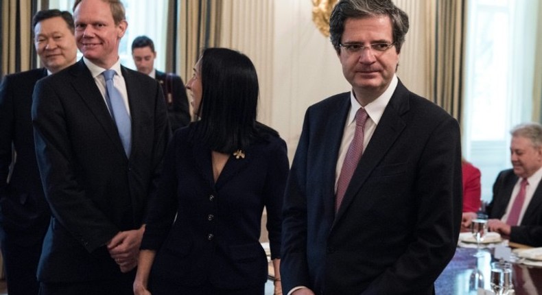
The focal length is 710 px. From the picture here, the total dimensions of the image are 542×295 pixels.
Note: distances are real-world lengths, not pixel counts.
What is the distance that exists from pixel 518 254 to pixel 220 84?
6.16 ft

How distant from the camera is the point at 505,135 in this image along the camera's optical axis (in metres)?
8.05

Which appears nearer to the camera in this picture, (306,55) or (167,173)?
(167,173)

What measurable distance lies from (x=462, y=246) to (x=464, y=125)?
4.12m

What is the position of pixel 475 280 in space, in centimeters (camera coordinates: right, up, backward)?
(84, -54, -291)

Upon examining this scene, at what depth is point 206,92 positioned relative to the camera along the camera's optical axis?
2320mm

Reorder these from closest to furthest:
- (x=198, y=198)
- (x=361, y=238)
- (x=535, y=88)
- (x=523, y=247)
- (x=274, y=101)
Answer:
(x=361, y=238), (x=198, y=198), (x=523, y=247), (x=274, y=101), (x=535, y=88)

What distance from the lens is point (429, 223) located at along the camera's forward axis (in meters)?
1.75

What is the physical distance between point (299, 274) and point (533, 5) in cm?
691

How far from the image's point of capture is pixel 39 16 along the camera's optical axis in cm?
312

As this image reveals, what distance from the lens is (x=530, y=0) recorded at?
26.1 ft

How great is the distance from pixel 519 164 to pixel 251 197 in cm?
278

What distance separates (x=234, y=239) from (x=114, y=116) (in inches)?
28.3

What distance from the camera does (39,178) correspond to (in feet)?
9.71

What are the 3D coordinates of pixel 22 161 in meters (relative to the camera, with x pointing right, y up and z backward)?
(-1.03, -0.06, -2.96)

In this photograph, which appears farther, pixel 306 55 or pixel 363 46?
pixel 306 55

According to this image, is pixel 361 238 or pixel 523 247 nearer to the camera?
pixel 361 238

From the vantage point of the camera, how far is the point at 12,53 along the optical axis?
5238mm

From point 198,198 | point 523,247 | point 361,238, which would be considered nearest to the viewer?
point 361,238

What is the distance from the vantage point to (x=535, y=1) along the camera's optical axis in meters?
7.94

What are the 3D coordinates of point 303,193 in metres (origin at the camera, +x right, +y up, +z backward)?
(0.09, -0.13, -2.02)

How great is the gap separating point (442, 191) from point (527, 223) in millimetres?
2821

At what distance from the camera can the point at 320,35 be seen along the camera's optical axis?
6.67 metres
